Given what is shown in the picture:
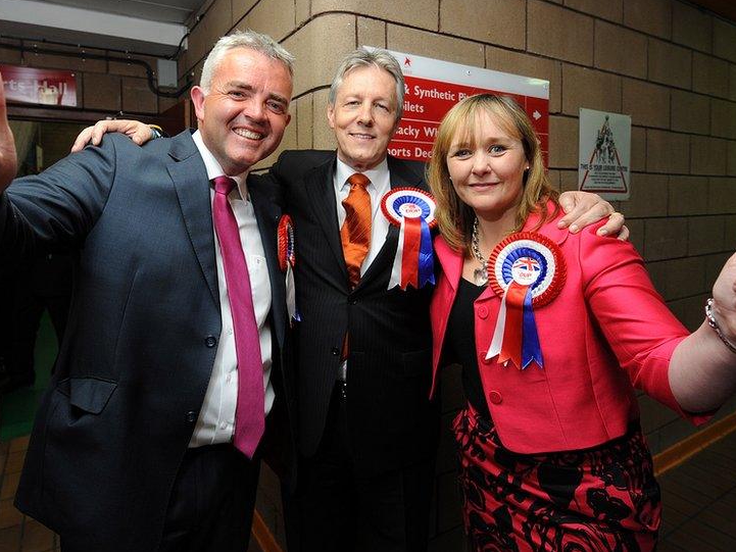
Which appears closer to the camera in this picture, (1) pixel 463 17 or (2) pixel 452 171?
(2) pixel 452 171

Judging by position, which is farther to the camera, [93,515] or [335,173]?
[335,173]

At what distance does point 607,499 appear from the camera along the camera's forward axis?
1.02 meters

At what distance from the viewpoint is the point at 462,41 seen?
1.87m

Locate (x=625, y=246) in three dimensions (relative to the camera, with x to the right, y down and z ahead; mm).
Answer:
(552, -64, 1043)

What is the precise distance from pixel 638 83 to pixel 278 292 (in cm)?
247

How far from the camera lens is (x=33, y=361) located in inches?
155

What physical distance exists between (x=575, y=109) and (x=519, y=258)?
1.62m

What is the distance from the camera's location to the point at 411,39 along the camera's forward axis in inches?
67.6

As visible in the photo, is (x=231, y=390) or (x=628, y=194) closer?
(x=231, y=390)

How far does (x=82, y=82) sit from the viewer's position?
304 cm

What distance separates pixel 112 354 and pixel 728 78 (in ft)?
12.9

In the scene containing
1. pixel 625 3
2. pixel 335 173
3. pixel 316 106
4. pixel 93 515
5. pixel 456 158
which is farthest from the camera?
pixel 625 3

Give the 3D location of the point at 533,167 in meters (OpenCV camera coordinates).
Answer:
(0.40, -0.26, 1.17)

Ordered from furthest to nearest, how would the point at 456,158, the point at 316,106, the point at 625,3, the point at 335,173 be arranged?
the point at 625,3, the point at 316,106, the point at 335,173, the point at 456,158

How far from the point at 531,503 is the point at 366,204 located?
0.84m

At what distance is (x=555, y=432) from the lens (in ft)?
3.44

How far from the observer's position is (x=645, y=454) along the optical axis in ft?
3.64

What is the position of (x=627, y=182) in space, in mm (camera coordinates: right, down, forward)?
(1383, -504, 2594)

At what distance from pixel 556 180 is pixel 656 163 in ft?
3.07

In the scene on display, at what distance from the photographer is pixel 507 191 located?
3.73 feet

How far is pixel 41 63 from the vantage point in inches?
115

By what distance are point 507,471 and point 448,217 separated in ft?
2.12
